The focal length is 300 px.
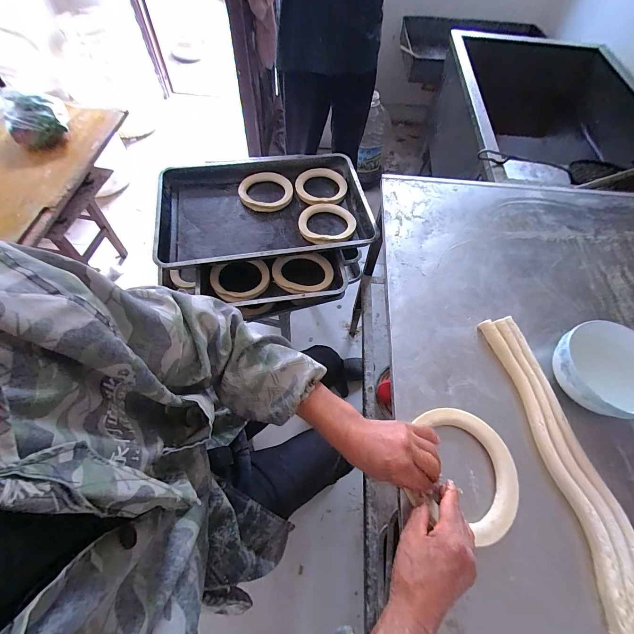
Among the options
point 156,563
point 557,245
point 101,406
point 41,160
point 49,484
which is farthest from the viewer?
point 41,160

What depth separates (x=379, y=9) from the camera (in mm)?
1081

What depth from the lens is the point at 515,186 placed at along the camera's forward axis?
2.732 feet

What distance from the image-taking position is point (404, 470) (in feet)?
1.220

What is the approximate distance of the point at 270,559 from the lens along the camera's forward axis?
0.583 m

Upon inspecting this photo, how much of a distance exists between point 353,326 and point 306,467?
2.925 feet

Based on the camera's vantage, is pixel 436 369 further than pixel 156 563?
Yes

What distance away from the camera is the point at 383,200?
755mm

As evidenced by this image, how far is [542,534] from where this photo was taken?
1.361 feet

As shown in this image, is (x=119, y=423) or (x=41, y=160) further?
(x=41, y=160)

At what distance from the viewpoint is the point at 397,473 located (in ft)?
1.247

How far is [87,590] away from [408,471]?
316 mm

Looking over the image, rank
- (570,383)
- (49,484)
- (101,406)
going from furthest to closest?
(570,383) > (101,406) > (49,484)

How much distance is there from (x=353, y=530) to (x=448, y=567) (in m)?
0.903

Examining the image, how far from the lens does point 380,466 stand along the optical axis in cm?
38.7

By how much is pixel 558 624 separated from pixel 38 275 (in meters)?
0.661

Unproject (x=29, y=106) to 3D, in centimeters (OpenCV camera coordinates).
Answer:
(-121.4, -88.6, 127.6)

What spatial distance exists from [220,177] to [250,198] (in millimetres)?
171

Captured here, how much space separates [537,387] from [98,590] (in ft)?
1.951

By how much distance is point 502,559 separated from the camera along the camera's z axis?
0.399 metres

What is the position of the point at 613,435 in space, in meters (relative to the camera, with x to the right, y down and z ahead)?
(0.470, 0.188, 0.480)

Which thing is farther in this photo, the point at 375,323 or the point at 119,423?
the point at 375,323

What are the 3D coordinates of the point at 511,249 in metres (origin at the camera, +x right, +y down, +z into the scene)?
(0.439, -0.152, 0.684)
